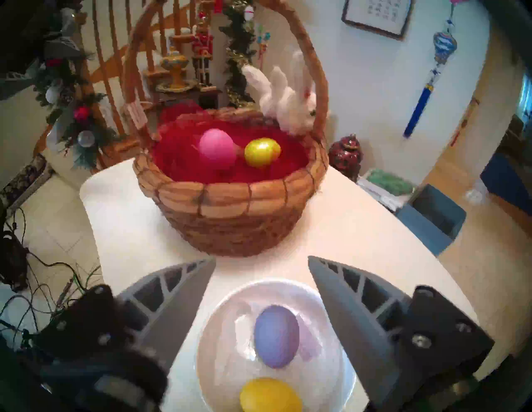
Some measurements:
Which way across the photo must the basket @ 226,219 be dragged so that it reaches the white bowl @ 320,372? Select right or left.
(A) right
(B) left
A
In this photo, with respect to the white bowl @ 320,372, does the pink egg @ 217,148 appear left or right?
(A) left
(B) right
A
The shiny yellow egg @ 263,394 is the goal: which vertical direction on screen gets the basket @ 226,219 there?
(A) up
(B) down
B
